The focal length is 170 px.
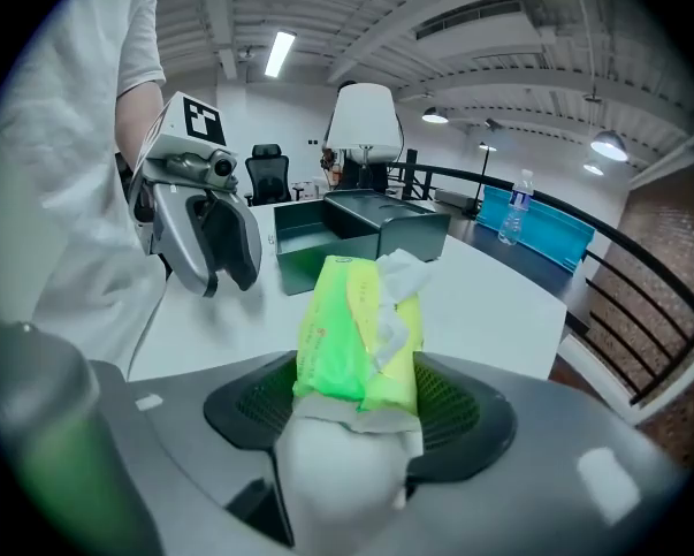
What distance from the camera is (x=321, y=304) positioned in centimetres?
10.6

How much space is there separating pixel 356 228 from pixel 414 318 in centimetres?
19.4

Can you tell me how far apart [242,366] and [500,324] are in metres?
0.256

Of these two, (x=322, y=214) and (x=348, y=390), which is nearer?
(x=348, y=390)

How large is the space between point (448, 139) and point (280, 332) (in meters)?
6.018

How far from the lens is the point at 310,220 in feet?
1.316

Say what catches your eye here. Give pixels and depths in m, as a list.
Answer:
- pack (358, 324): 0.094 m

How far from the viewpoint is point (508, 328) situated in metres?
0.161

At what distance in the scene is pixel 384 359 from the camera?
8.4 centimetres

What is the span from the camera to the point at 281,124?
9.256ft

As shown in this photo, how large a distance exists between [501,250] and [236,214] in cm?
55.4

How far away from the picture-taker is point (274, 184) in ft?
6.410

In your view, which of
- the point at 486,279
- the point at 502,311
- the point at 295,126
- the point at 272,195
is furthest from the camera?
the point at 295,126

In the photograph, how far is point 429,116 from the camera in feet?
8.668

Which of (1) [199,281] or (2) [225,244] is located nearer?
(1) [199,281]

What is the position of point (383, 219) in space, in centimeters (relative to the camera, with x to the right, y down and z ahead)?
(5.3, -8.5, 23.9)

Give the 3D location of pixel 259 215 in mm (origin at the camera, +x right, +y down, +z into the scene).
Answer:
(-284, -199, 509)

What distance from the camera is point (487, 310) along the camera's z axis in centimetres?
18.9
